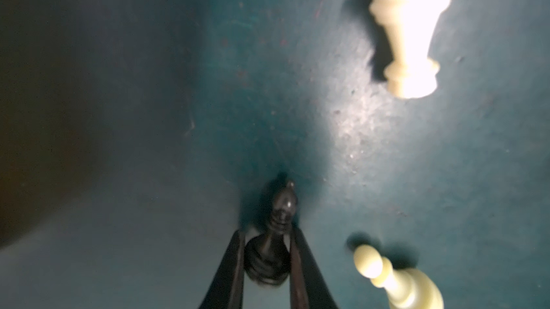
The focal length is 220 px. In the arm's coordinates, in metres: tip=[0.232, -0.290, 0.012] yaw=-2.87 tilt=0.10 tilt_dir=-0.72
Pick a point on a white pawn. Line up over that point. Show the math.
White pawn: pixel (415, 299)
Where the gripper would land: (266, 245)
Error right in the picture ≈ 0.059 m
Error up in the picture ≈ -0.011 m
Picture right, in the arm's axes = (cos(yaw), sin(yaw)) = (cos(-2.87), sin(-2.87)) = (-0.963, -0.268)
Picture up, in the arm's axes = (-sin(yaw), cos(yaw)) = (0.268, -0.963)
Move = error right * picture right + error up * picture up = 0.059 * (-0.963, -0.268) + (-0.011) * (0.268, -0.963) = (-0.060, -0.005) m
Goal = tip + move = (0.232, -0.290) + (-0.060, -0.005) = (0.172, -0.295) m
Length of the move = sqrt((-0.060)^2 + (-0.005)^2) = 0.060 m
Lined up to begin with (within 0.02 m)? 0.060 >= 0.02, so no
